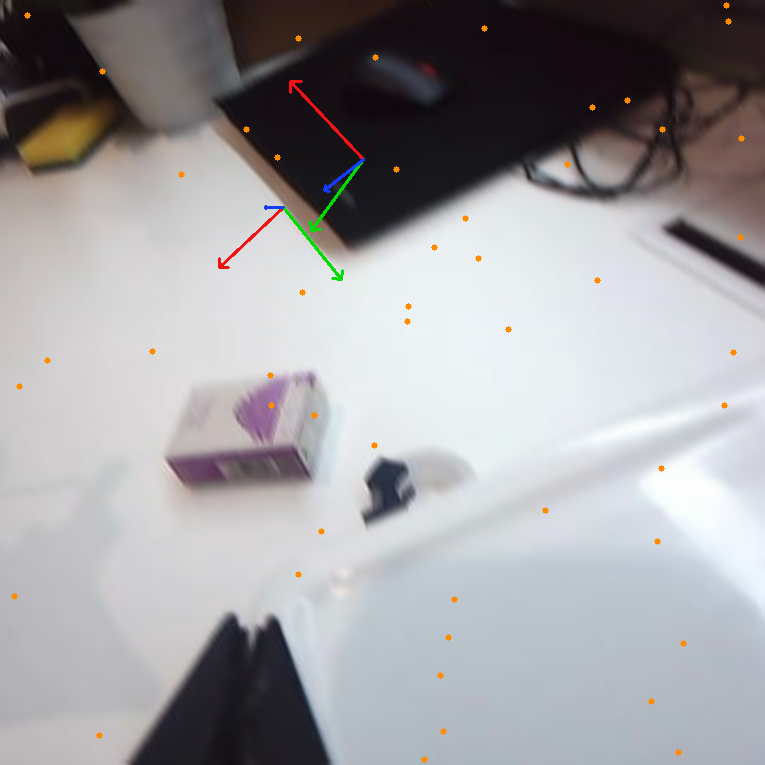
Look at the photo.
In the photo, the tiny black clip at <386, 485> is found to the right of the gripper.
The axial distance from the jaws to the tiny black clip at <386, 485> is 22 centimetres.
